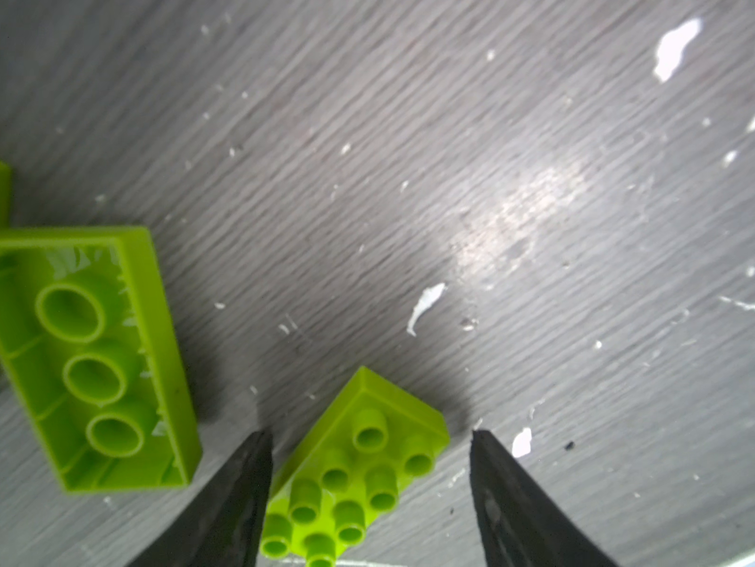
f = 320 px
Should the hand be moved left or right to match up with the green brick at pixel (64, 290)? Left.
